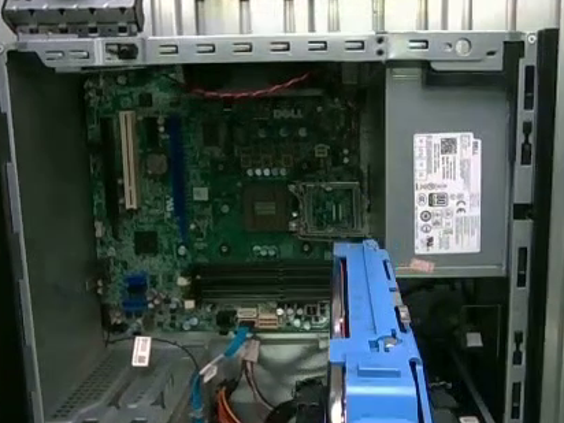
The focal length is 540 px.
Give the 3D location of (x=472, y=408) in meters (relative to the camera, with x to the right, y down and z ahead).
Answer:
(0.142, 0.147, 0.394)

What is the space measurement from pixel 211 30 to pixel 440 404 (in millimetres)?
423

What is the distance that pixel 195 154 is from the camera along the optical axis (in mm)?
491

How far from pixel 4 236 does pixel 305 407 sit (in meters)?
0.282

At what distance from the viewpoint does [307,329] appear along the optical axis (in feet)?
1.658

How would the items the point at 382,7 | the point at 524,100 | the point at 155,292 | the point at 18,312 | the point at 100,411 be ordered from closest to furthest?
the point at 524,100
the point at 18,312
the point at 100,411
the point at 382,7
the point at 155,292

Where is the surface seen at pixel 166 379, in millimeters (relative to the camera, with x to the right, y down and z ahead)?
(-96, 141, 466)

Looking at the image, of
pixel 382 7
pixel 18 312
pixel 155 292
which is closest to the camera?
pixel 18 312

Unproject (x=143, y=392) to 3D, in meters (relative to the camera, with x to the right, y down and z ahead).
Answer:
(-0.110, 0.144, 0.446)

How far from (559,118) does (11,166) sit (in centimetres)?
44.3

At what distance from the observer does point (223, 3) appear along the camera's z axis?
48.3 cm

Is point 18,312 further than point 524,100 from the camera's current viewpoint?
Yes

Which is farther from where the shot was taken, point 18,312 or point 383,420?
point 18,312

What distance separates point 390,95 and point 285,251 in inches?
8.24

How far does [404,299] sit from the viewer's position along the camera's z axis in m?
0.505

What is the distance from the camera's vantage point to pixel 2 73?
1.118ft

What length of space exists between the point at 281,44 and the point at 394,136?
0.089 metres

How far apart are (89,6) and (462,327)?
0.407m

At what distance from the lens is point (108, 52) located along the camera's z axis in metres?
0.328

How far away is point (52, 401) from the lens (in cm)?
41.0

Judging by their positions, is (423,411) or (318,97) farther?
(318,97)

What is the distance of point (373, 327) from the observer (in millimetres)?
164

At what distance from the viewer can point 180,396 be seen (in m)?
0.443
